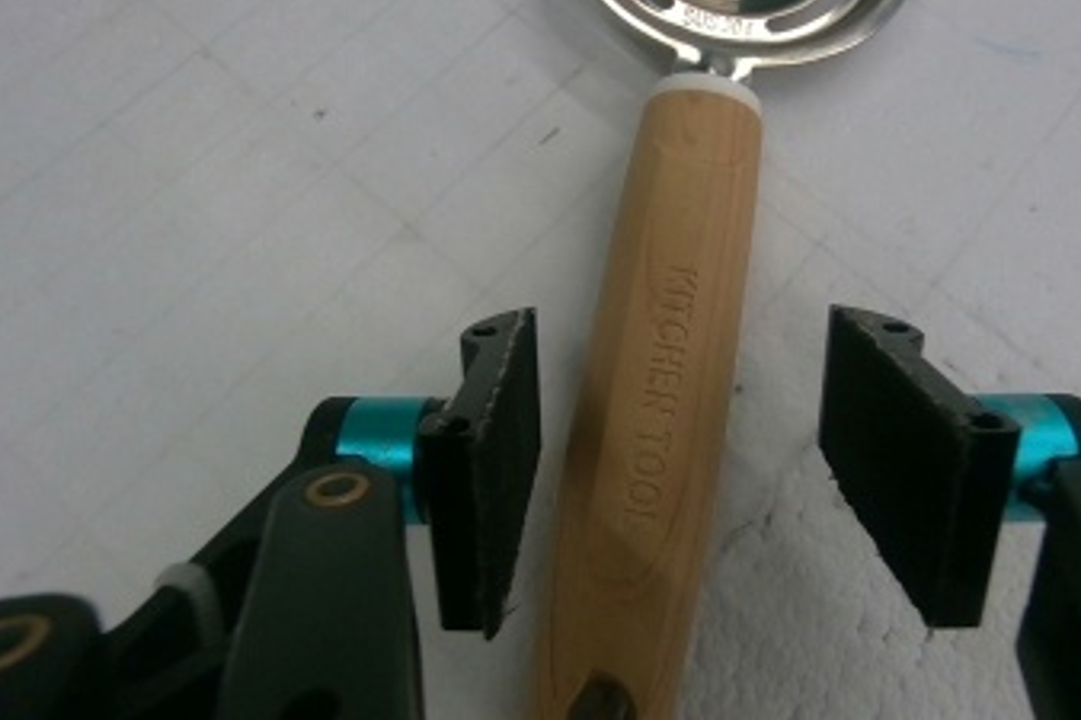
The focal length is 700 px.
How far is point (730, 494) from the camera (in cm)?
11.4
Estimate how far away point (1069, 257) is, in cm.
12.9
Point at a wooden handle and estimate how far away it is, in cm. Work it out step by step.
Pixel: (650, 417)
Edges: (608, 680), (701, 79)
Size in pixels = sqrt((701 - 608)^2 + (680 - 79)^2) = 608 px
Real size: about 9.4 cm
Depth = focal length * real size / size in pixels = 700 * 9.4 / 608 = 10.8 cm
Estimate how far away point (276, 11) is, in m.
0.141
